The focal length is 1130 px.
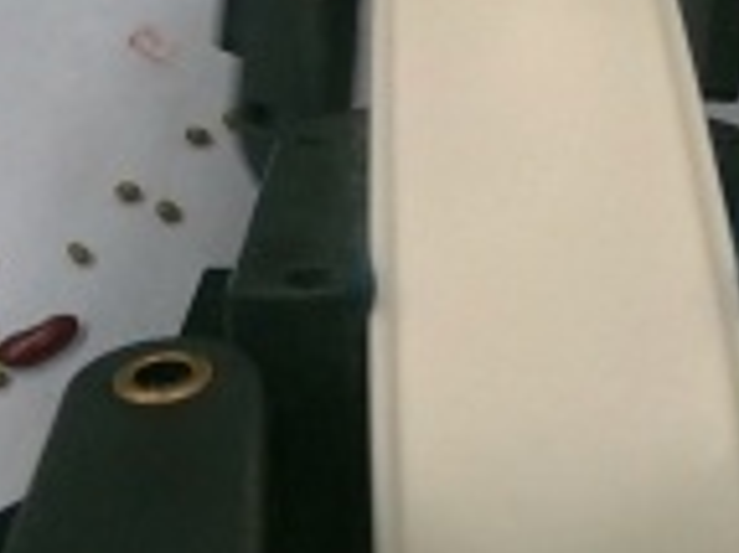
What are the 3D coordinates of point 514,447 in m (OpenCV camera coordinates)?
(0.009, 0.011, 0.072)

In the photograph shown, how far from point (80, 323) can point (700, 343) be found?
0.584ft

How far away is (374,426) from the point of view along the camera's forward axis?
7.4 cm

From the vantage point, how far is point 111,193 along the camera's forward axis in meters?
0.252

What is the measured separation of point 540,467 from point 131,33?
0.232 meters

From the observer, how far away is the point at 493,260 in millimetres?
79

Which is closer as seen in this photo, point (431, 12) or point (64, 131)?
point (431, 12)

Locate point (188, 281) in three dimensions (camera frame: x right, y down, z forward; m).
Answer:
(-0.037, 0.001, 0.235)

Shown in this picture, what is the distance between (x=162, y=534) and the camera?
0.202 feet

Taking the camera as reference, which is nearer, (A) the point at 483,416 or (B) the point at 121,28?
(A) the point at 483,416

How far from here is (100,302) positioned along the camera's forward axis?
9.25 inches

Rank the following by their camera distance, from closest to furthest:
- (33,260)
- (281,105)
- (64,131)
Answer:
(281,105)
(33,260)
(64,131)

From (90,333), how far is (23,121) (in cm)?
6.5

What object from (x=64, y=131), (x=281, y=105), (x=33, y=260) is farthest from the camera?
(x=64, y=131)

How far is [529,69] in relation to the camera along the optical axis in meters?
0.088

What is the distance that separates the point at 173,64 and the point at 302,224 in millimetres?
196

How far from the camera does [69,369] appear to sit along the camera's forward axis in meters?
0.226

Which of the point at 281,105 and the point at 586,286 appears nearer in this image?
the point at 586,286

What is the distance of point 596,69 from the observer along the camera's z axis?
0.088 m

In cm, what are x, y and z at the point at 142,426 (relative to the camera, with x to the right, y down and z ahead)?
(-1.4, 0.9, 7.1)

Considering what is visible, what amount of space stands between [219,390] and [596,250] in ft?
0.091

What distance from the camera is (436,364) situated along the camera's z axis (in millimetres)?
75

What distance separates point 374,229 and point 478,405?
0.016 m
